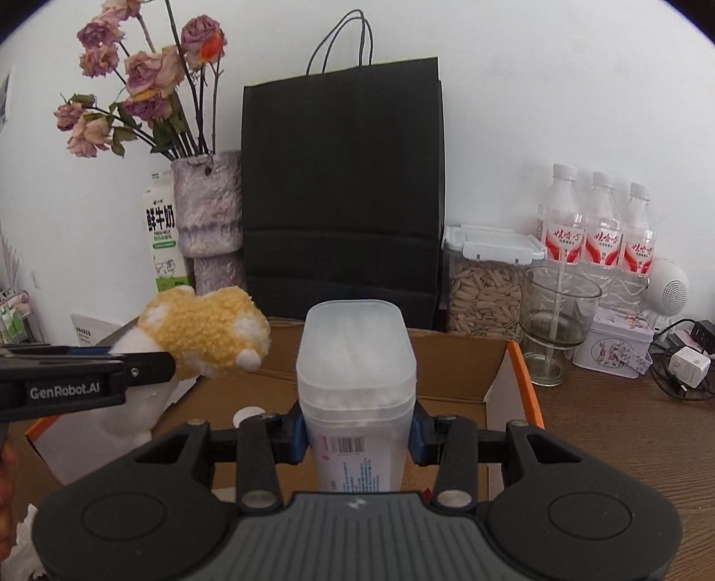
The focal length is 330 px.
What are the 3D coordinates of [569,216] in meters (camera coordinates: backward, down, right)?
(-0.335, -0.131, 0.260)

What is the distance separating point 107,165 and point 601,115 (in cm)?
97.4

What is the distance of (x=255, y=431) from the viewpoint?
0.086 meters

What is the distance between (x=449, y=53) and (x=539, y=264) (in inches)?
12.08

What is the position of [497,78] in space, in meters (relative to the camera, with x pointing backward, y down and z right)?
(-0.323, -0.323, 0.183)

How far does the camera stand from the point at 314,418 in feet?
0.332

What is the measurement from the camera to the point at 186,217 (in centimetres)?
40.5

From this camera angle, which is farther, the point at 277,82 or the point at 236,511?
the point at 277,82

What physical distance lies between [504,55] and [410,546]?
50.4 cm

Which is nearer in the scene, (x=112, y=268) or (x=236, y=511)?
(x=236, y=511)

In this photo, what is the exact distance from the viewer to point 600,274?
34.8 centimetres

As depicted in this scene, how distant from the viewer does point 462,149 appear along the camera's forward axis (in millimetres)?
385

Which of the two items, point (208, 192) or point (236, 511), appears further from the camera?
point (208, 192)

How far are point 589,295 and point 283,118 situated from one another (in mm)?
401

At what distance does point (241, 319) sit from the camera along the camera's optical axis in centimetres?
19.1

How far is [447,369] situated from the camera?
28.0 cm

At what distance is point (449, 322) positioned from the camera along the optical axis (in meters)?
0.386

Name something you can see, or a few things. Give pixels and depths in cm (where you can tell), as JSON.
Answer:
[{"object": "black paper bag", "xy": [343, 191], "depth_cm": 35.0}, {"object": "empty glass", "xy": [555, 313]}, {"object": "tin", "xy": [616, 343], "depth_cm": 29.6}, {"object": "plush toy", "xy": [209, 330], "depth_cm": 18.4}]
